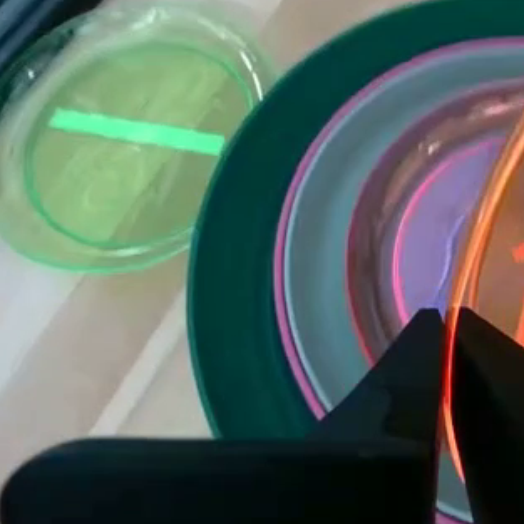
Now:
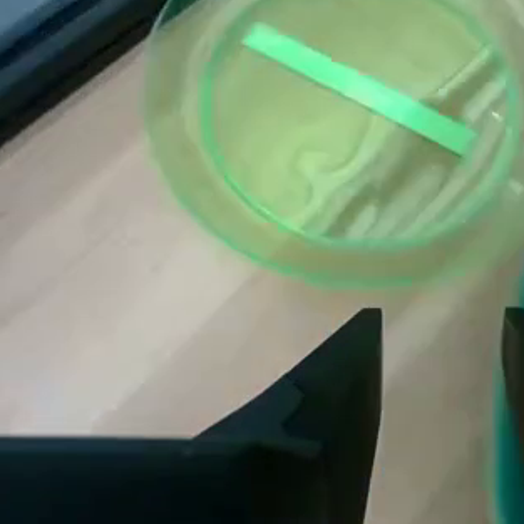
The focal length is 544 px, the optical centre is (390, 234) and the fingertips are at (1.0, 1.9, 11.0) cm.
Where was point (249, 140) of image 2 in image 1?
[63, 192]
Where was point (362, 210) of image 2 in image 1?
[152, 213]
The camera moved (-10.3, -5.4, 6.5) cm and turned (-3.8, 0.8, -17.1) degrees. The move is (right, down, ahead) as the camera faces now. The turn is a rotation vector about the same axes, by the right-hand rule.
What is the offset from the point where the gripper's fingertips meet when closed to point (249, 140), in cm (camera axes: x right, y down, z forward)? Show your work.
In image 1: (63, 192)
Lens distortion: small
Without the rotation = (63, 192) rotated by (3.8, -0.8, 17.1) degrees = (81, 58)
Shift in x = 81 − 249 = -168 px
Pixels from centre = 81 − 390 = -309 px
Depth = (focal length × move right − pixels from centre × move ahead) / shift = (544 × (-10.3) − (-309) × 6.5) / (-168) = (-5603.2 − (-2008.5)) / (-168) = -3594.7 / (-168) = 21.4 cm
Right of the camera = (x − centre x) × depth / focal length = (249 − 390) × 21.4 / 544 = -5.5 cm
Down from the camera = (y − centre y) × depth / focal length = (140 − 234) × 21.4 / 544 = -3.7 cm
From the fingertips = (right, down, depth) − fingertips = (-5.5, -3.7, 21.4) − (1.0, 1.9, 11.0) = (-6.5, -5.6, 10.4) cm
Would the fingertips close on that exact spot? no
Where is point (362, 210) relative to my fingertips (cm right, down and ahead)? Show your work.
In image 1: (152, 213)
Lens distortion: small
Without the rotation = (152, 213) rotated by (3.8, -0.8, 17.1) degrees = (163, 106)
Shift in x = 163 − 362 = -199 px
Pixels from centre = 163 − 390 = -227 px
Depth = (focal length × move right − pixels from centre × move ahead) / shift = (544 × (-10.3) − (-227) × 6.5) / (-199) = (-5603.2 − (-1475.5)) / (-199) = -4127.7 / (-199) = 20.7 cm
Right of the camera = (x − centre x) × depth / focal length = (362 − 390) × 20.7 / 544 = -1.1 cm
Down from the camera = (y − centre y) × depth / focal length = (210 − 234) × 20.7 / 544 = -0.9 cm
From the fingertips = (right, down, depth) − fingertips = (-1.1, -0.9, 20.7) − (1.0, 1.9, 11.0) = (-2.1, -2.8, 9.7) cm
Would the fingertips close on that exact spot? no
